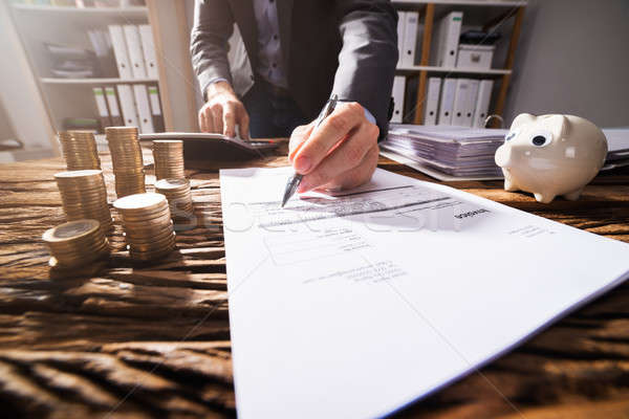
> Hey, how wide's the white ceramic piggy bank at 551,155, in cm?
Around 10.1 cm, I'd say.
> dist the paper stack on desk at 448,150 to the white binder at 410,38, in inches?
Close to 48.5 in.
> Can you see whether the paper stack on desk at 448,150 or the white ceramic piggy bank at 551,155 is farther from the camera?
Probably the paper stack on desk.
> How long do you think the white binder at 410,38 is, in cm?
close to 25.8 cm
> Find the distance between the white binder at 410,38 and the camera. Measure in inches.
Depth: 60.1 in.
